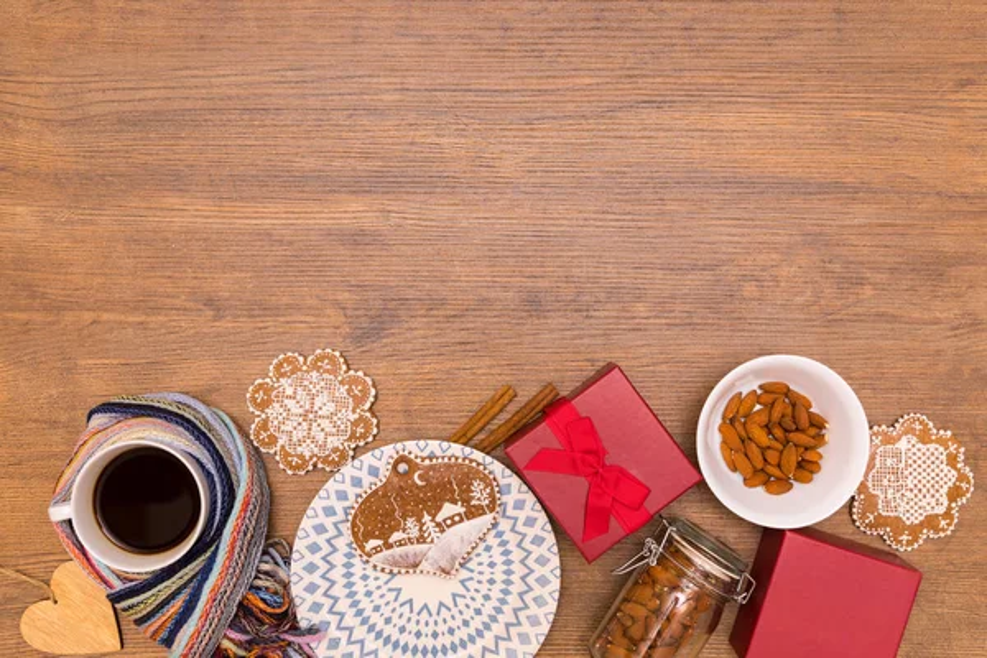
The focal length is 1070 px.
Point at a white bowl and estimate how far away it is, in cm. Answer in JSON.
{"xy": [833, 453], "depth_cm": 77.0}
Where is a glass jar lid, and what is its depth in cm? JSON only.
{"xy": [698, 556], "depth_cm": 75.2}
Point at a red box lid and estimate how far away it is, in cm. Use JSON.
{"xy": [622, 449], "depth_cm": 75.8}
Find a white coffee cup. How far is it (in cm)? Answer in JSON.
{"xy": [92, 525], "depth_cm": 72.4}
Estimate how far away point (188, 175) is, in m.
0.807
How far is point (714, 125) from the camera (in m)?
0.801
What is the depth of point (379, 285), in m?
0.806
